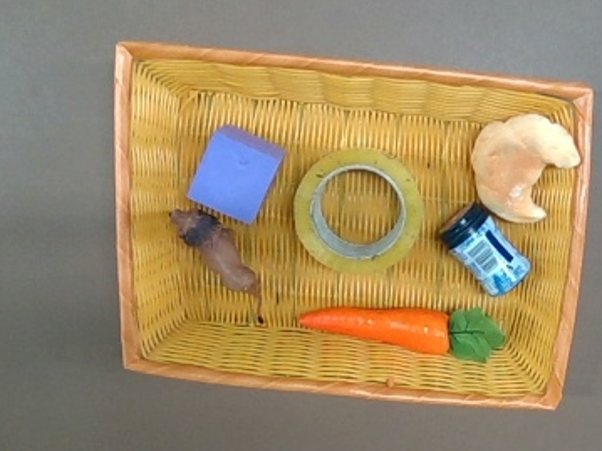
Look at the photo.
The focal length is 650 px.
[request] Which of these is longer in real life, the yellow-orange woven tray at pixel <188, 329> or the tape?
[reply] The yellow-orange woven tray.
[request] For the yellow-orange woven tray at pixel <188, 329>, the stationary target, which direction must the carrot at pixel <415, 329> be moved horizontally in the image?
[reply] Left.
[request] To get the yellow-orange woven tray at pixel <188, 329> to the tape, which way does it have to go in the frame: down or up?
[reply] Up.
